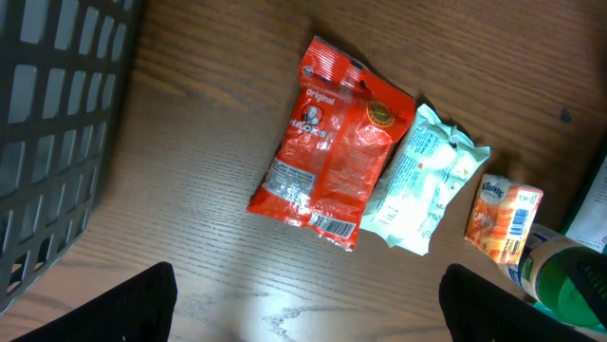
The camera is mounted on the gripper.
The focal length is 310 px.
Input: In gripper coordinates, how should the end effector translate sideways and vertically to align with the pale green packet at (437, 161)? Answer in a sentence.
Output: Aligning the claw with the pale green packet at (437, 161) in the tool frame takes 12.2 centimetres right and 4.4 centimetres down.
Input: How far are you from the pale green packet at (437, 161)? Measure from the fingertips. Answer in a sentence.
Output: The Euclidean distance from the gripper fingertips to the pale green packet at (437, 161) is 22.9 centimetres.
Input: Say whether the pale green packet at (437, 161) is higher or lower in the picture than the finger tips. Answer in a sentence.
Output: The pale green packet at (437, 161) is higher in the picture.
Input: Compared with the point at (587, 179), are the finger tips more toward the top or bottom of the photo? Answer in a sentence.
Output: The finger tips are closer to the bottom edge than the point at (587, 179).
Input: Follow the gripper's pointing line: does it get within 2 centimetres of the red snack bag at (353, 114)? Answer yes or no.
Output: No.
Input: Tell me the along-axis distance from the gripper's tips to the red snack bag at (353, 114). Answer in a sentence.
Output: Along where the gripper points, the separation between its tips and the red snack bag at (353, 114) is 18.4 centimetres.
